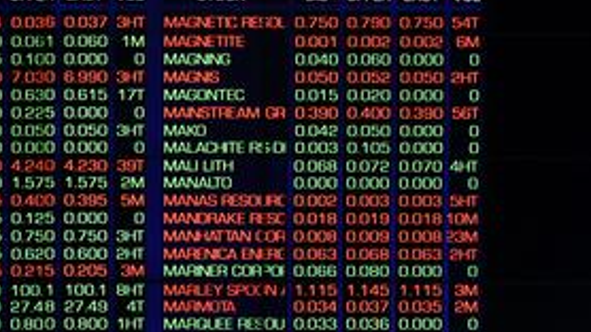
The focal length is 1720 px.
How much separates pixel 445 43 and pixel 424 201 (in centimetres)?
59

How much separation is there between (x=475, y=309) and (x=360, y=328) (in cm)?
44

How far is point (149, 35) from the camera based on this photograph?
6395 mm

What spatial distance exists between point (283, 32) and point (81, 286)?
3.95ft

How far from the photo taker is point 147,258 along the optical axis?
20.9ft

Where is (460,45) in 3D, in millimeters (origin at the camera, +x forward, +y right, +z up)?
(6418, 613, 446)

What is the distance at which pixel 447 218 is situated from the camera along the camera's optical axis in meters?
6.40

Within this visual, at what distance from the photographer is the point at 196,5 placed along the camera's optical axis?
6.41 m

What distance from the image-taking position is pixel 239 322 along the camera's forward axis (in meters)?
6.38

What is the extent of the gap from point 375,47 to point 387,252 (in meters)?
0.76

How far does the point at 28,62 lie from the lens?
6398mm

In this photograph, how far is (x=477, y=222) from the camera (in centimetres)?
641

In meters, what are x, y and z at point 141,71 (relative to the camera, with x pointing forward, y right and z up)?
(6.39, -0.57, 0.35)

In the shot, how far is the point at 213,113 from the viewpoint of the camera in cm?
639

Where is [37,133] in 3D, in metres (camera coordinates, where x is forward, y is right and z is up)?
(6.40, -0.96, 0.12)

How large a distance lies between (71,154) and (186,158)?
43 centimetres

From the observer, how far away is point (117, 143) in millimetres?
6385

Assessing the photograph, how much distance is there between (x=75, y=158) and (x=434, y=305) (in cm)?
144
